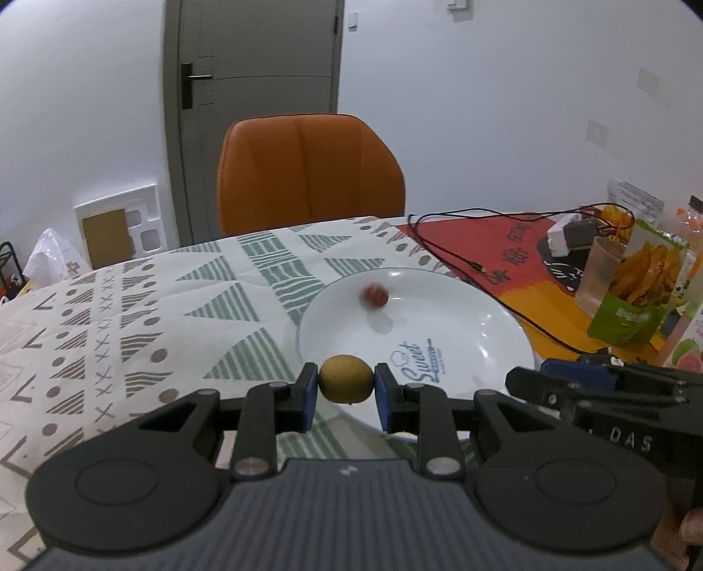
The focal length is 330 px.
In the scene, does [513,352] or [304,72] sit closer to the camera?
[513,352]

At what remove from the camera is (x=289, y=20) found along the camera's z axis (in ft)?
3.836

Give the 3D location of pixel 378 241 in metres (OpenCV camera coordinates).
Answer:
(0.044, -0.076, 0.471)

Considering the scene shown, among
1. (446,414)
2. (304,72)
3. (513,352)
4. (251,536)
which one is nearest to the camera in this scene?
(251,536)

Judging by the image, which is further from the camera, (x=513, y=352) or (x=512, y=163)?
(x=512, y=163)

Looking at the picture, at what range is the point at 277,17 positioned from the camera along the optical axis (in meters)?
1.135

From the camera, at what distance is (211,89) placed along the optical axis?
1219 mm

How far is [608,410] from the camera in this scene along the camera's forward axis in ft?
0.314

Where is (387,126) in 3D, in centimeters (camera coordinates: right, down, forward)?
(16.7, -70.9, 125.5)

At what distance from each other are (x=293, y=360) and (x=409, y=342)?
11.1 centimetres

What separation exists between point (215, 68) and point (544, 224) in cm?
148.9

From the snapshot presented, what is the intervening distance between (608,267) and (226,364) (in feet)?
1.501

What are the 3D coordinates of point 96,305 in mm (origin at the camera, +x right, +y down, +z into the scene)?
(-315, 15, 319)

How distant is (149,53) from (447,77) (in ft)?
4.221

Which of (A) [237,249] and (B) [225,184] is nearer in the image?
(A) [237,249]

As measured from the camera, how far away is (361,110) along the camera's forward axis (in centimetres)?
138.7

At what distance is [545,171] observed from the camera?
70.5cm

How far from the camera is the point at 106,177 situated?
1176 millimetres

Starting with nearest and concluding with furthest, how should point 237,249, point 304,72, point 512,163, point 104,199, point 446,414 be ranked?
point 446,414
point 237,249
point 512,163
point 104,199
point 304,72

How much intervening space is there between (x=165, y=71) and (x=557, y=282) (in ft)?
5.413

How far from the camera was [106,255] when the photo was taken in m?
1.298

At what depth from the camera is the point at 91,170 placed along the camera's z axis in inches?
43.91

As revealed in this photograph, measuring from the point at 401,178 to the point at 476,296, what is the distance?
56.4 centimetres
